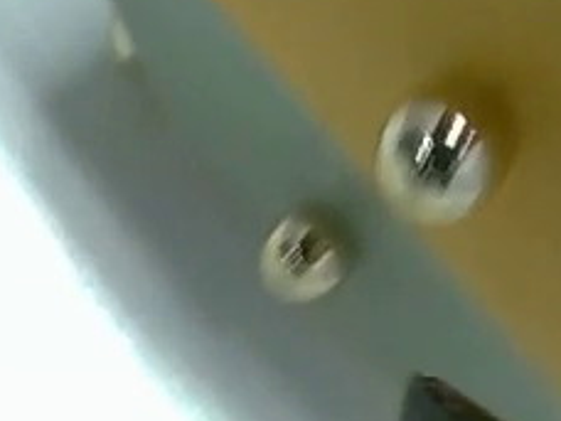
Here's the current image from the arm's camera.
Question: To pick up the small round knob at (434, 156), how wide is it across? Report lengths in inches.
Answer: about 0.8 in

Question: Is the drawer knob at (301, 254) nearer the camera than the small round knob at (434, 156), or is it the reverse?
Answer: the small round knob

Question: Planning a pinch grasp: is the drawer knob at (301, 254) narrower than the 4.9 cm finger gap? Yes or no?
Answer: yes

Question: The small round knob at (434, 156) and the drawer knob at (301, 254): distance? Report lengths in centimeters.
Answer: about 8.0 cm

